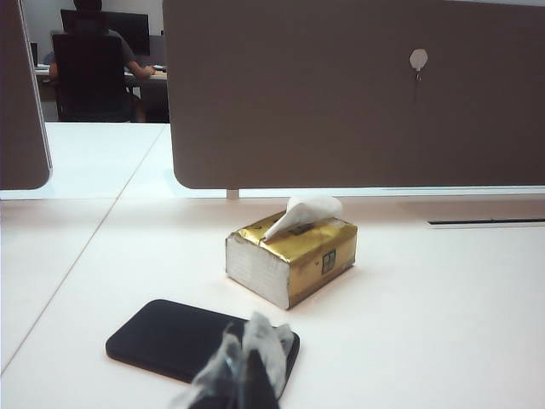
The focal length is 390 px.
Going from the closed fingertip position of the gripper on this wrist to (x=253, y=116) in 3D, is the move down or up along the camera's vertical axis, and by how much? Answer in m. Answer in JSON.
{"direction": "up", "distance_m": 0.187}

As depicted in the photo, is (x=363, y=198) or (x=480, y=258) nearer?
(x=480, y=258)

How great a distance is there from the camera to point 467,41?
0.648 m

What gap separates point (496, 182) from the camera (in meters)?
0.766

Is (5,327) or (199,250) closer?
(5,327)

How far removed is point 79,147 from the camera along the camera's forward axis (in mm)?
1008

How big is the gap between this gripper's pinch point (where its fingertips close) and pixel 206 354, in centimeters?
26.0

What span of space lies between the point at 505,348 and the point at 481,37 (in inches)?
20.36

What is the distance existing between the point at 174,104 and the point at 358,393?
49.6 cm

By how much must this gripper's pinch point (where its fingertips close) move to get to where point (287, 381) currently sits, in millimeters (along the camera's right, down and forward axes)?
(16, 107, 225)

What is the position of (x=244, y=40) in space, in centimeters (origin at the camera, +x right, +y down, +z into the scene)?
(-5.4, -25.4, 59.8)

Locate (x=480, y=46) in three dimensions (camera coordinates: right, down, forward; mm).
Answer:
(339, -268, 654)

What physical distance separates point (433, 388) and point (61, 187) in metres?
0.696

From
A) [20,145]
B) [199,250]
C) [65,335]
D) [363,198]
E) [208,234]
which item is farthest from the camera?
[363,198]

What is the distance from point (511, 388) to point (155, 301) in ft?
1.099

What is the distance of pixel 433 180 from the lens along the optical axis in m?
0.743

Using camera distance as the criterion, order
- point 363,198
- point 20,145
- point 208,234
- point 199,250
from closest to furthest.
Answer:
1. point 199,250
2. point 208,234
3. point 20,145
4. point 363,198

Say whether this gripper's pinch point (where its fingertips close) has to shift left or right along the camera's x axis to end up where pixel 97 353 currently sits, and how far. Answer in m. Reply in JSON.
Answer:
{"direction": "left", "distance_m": 0.152}

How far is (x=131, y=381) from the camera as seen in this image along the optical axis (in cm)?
31.6

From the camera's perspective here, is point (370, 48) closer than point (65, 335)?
No

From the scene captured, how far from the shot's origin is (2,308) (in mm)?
394

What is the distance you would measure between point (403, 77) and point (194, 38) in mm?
347

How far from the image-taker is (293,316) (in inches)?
15.80

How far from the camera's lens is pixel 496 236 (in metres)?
0.604

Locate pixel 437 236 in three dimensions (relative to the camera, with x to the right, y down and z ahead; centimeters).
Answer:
(24.2, 4.7, 59.5)

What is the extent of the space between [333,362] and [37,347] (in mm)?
264

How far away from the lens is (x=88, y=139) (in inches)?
43.56
